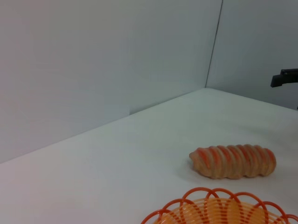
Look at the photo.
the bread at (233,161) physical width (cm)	5.4
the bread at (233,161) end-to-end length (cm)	13.1
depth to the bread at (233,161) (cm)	43.1
